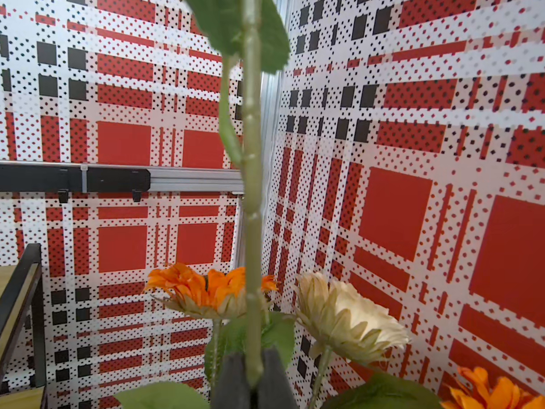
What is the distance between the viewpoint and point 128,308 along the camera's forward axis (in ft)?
1.576

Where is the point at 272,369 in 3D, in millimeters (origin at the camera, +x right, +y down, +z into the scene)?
(0, 42, 83)

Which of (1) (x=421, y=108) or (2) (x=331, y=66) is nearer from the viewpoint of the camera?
(1) (x=421, y=108)

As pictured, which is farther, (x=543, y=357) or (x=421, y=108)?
(x=421, y=108)

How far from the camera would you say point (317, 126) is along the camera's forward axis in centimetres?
40.0

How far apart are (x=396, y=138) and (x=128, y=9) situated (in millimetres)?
354

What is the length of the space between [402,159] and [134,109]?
1.117ft

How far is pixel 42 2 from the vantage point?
12.63 inches

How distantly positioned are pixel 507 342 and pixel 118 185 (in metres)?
0.419

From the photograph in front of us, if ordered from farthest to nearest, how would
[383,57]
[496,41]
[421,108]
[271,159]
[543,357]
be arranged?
[271,159] > [383,57] > [421,108] > [496,41] > [543,357]

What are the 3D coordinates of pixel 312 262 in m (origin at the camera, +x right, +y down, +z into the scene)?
(0.053, 0.072, 0.412)

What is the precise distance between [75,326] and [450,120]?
547mm

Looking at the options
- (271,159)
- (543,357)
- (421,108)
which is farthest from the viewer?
(271,159)

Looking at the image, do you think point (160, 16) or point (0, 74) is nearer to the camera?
point (0, 74)

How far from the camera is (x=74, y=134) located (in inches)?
14.61

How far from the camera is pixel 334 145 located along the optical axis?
0.374 metres

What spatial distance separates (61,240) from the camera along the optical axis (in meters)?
0.400

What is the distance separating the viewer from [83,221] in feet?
1.335

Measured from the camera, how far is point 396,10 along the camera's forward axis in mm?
301

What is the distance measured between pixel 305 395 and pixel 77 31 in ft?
1.754

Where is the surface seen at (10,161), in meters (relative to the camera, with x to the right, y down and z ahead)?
(-0.311, -0.048, 0.331)

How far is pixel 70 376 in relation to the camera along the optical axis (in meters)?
0.464

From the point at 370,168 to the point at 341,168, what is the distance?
43 mm
